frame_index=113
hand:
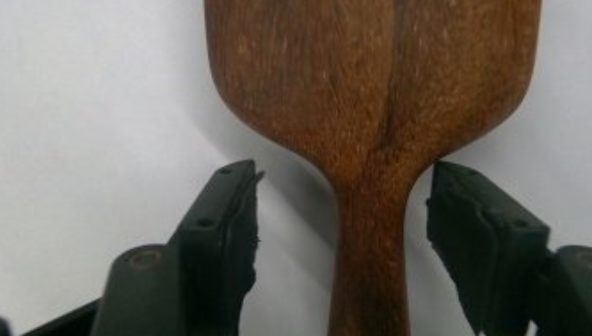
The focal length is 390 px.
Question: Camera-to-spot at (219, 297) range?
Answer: Around 6.8 centimeters.

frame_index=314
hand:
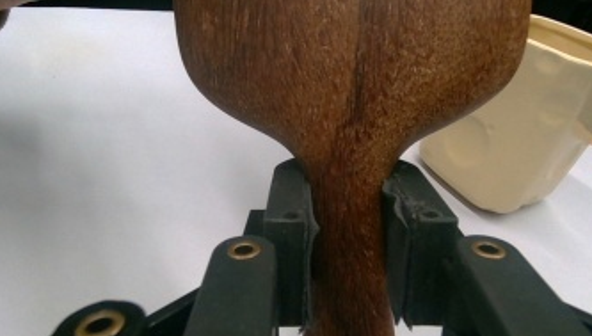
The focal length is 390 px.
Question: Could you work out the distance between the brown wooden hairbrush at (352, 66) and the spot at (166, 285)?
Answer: Around 14.2 centimeters.

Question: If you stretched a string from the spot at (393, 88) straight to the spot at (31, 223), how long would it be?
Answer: Around 19.3 centimeters.

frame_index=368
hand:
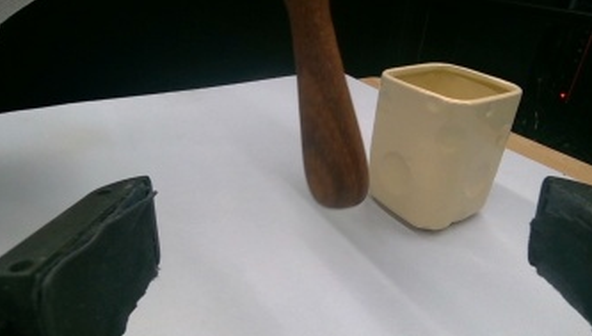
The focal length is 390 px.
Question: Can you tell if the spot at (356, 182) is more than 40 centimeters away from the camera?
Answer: Nope.

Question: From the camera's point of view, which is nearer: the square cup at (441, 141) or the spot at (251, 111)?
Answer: The square cup at (441, 141).

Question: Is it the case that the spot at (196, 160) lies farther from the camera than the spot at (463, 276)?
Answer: Yep.

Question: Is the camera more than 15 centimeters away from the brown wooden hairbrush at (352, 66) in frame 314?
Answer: Nope.

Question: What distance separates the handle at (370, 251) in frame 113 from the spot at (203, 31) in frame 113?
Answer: Around 8.8 centimeters.

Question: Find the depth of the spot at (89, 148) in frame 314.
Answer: Around 24.3 centimeters.

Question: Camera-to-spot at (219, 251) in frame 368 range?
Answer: Around 27.4 centimeters.

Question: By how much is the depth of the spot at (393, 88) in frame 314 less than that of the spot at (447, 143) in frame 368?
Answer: 17.3 centimeters.

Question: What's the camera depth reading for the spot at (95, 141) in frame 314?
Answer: Around 25.0 centimeters.

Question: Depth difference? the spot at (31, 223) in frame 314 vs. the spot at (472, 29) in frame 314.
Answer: Around 11.5 centimeters.

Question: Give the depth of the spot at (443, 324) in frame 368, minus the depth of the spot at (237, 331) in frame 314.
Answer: 17.6 centimeters.

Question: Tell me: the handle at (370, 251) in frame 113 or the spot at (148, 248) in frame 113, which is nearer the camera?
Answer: The spot at (148, 248) in frame 113.

